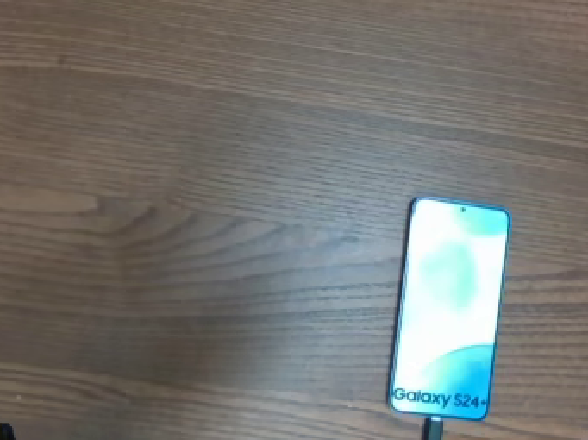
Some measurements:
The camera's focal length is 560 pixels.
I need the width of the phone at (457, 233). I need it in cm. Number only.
7.4
